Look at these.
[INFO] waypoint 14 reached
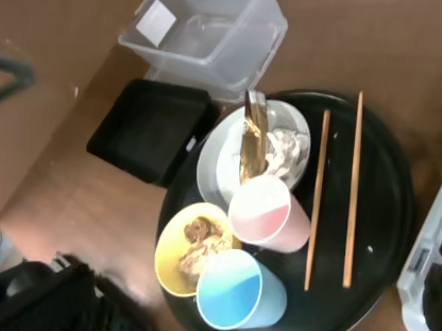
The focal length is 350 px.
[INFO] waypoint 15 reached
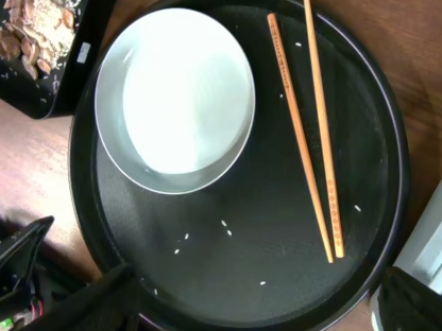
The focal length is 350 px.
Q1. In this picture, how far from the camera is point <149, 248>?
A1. 41cm

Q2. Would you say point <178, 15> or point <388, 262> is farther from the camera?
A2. point <178, 15>

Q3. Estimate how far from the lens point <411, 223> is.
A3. 29cm

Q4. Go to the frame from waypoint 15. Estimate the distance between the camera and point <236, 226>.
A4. 36cm

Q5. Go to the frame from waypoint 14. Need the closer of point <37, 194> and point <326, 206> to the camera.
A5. point <326, 206>

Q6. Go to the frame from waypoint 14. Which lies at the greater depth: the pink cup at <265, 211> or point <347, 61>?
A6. point <347, 61>

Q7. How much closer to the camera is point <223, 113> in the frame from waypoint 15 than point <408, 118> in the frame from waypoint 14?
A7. 6cm

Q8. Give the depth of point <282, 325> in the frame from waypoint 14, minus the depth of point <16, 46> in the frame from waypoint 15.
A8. -7cm

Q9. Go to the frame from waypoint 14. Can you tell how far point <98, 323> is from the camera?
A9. 50cm

